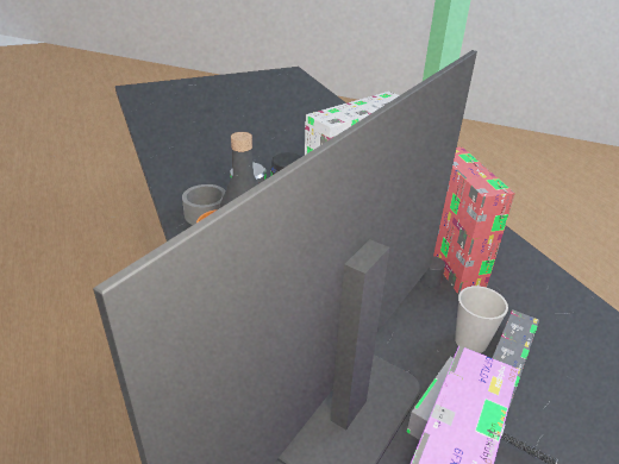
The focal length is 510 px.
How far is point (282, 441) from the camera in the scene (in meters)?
0.569

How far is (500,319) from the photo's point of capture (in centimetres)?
75.5

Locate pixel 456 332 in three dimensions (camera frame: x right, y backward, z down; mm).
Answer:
(234, -812, 160)

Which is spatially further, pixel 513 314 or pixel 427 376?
pixel 513 314

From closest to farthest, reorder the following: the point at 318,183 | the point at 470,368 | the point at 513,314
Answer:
the point at 318,183 < the point at 470,368 < the point at 513,314

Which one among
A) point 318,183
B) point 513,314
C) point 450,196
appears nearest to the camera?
point 318,183

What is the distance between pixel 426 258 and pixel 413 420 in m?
0.263

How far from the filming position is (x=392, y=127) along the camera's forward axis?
1.684 feet

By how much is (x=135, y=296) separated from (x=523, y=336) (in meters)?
0.666

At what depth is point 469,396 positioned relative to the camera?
497 millimetres

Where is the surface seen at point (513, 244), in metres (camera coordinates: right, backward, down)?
(0.419, -1.047, 0.025)

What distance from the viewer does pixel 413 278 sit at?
80.2 cm

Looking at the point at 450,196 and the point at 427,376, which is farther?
the point at 450,196

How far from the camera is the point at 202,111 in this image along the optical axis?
157.1 cm

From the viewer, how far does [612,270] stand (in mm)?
2019

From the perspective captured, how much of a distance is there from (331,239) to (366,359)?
0.220 meters

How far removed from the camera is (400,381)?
744 mm

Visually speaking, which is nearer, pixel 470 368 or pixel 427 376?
pixel 470 368

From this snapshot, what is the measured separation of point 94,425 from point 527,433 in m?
1.155

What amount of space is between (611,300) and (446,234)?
1.301 metres

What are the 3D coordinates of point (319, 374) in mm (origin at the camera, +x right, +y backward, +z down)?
(12, -592, 165)

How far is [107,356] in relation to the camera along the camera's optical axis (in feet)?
5.208

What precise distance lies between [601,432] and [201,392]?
59.1 cm
